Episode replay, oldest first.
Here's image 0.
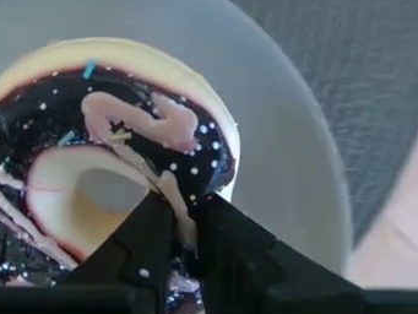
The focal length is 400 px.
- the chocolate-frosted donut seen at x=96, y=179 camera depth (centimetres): 11
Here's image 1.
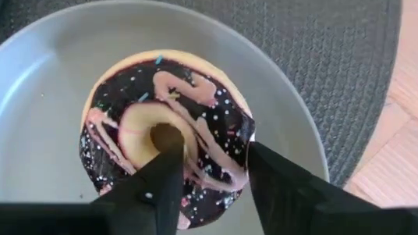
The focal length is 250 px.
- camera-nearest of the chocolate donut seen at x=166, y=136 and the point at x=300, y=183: point at x=300, y=183
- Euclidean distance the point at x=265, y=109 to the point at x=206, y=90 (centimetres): 5
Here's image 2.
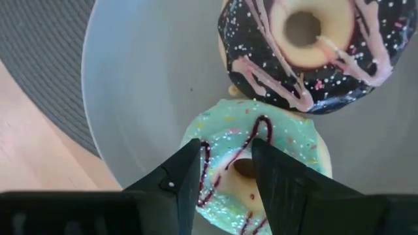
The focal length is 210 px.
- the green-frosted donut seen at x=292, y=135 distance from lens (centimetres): 10
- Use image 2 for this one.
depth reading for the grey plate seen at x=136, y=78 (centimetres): 14
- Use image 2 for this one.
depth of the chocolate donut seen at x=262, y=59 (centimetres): 10
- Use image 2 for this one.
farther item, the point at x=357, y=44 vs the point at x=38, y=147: point at x=38, y=147
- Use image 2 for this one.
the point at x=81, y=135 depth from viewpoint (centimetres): 17
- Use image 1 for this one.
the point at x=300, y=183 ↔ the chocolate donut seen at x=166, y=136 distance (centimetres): 6
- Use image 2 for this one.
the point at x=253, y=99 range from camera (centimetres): 11
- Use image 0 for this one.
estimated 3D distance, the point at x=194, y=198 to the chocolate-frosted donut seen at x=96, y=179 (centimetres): 3
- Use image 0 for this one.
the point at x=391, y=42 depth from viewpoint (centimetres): 15
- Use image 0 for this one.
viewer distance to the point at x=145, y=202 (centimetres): 10
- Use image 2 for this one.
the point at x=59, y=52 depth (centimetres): 16
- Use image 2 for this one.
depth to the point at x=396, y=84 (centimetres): 11
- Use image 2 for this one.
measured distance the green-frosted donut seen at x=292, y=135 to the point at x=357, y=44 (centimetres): 5
